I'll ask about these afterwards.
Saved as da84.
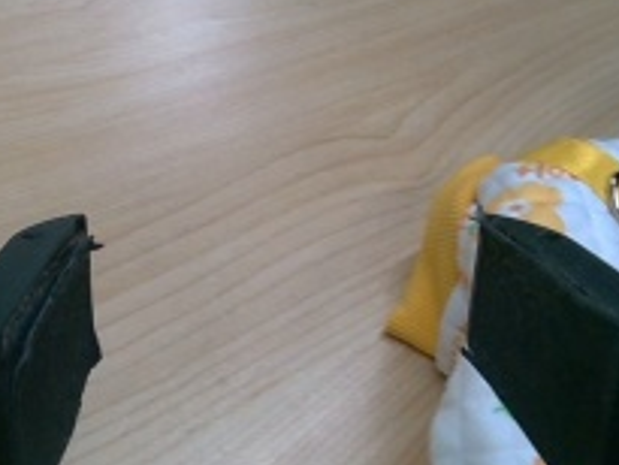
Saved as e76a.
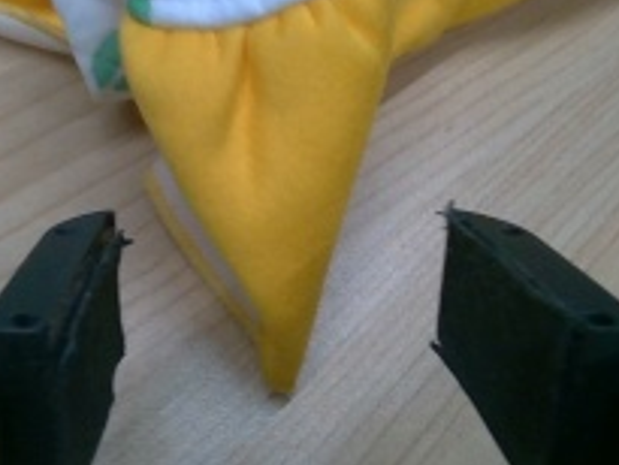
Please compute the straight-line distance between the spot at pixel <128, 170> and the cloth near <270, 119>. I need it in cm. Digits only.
5.1
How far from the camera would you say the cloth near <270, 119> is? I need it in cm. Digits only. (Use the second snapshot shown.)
11.6
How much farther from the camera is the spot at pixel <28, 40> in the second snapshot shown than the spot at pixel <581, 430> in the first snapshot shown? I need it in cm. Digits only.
8.0
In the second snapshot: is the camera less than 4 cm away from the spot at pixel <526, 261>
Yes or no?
No
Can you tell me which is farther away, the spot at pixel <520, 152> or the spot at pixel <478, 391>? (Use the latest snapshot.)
spot at pixel <520, 152>
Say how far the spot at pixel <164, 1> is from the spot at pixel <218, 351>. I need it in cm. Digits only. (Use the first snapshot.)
19.9
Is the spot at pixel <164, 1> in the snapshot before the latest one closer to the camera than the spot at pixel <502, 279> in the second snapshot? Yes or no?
No
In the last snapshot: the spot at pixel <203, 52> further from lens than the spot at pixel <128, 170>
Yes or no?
No
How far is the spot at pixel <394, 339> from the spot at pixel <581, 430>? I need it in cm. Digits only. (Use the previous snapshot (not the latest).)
14.7
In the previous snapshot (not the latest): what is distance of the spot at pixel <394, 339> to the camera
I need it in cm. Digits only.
22.8
